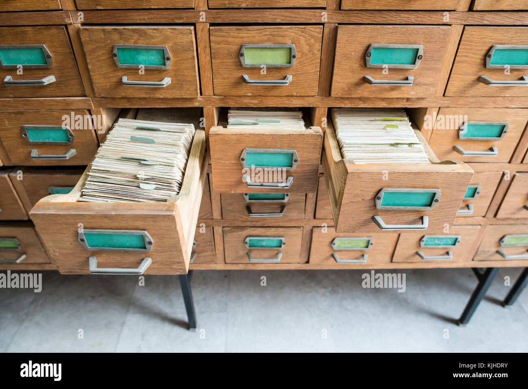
camera range to the drawer handle loop located at [117, 270] (inches): 24
the drawer handle loop located at [117, 270] measured length (inches): 3
the drawer front panel located at [387, 60]–the wooden drawer located at [125, 218] distance (inches): 17
